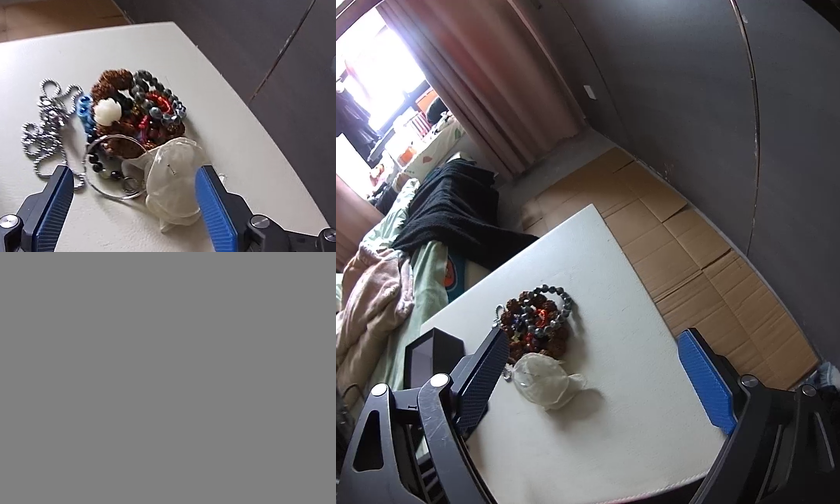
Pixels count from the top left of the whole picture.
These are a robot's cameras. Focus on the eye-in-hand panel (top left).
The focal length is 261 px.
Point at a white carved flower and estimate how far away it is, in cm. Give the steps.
Position in the image: (104, 111)
Opposite edges: (106, 99), (108, 126)
Apparent span = sqrt((108 - 106)**2 + (126 - 99)**2) = 27 px
Physical span ~ 1.8 cm
Depth = focal length * physical span / apparent span = 261 * 1.8 / 27 = 17.4 cm
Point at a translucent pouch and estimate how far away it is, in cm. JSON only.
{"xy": [173, 181], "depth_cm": 16.3}
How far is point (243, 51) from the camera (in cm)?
64.1
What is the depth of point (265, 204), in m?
0.189
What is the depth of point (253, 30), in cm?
59.5
